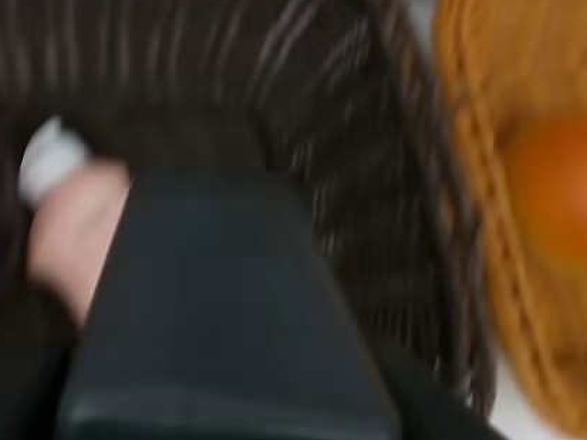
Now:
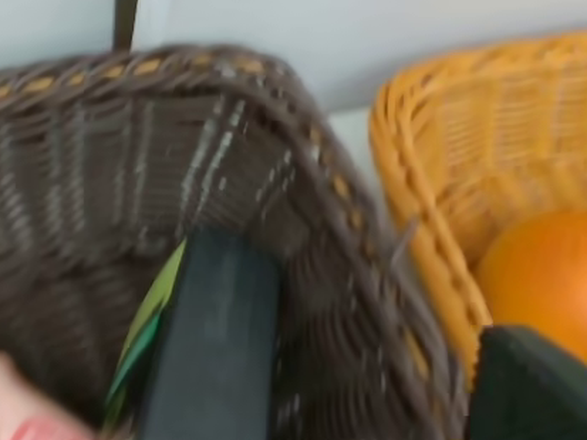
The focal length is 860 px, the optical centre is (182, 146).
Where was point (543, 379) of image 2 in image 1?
on the gripper
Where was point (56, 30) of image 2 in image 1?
out of view
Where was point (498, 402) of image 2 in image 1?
on the gripper
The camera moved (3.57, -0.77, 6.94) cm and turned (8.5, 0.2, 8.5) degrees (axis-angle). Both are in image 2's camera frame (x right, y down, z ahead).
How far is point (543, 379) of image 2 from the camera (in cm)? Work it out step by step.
Same point in image 1: it moves with the camera, so can't triangulate
Depth ≈ 10.3 cm
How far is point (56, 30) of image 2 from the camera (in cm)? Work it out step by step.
Same point in image 1: out of view, so can't triangulate
Depth ≈ 36.1 cm
